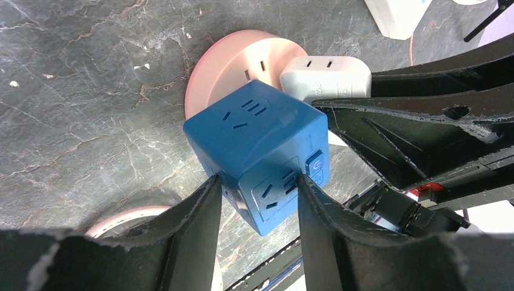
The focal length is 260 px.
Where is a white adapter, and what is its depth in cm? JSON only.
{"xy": [318, 77], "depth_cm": 15.4}
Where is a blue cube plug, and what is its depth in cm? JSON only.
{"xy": [257, 136], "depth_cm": 12.9}
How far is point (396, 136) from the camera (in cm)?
15.5
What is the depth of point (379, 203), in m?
0.507
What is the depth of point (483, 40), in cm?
53.7
